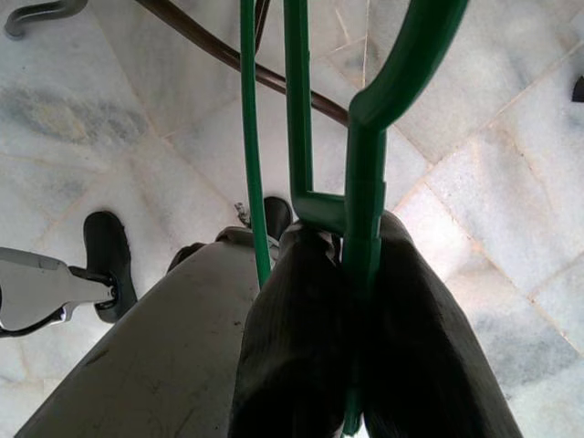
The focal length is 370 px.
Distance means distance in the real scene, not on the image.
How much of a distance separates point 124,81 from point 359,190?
0.67m

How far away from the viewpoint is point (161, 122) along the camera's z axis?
617 millimetres

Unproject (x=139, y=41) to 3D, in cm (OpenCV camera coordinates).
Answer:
(-25.6, -28.9, 61.4)

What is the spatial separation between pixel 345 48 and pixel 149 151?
1.210 feet

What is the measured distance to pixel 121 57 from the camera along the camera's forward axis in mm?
616

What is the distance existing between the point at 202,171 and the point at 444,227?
420 mm

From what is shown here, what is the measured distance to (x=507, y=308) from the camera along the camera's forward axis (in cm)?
63.4

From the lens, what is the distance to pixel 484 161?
0.62 metres

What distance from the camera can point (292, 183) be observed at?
90 mm

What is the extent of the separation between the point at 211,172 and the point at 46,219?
11.85 inches

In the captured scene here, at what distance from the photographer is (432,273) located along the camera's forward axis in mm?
64

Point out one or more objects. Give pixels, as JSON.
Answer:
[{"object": "green hanger", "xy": [365, 137]}]

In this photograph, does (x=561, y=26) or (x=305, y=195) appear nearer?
(x=305, y=195)

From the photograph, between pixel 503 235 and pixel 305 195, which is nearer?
pixel 305 195

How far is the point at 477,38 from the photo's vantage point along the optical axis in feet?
2.00

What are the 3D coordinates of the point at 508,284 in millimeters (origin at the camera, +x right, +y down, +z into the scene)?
(371, 119, 631)

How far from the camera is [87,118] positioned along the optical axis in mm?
623
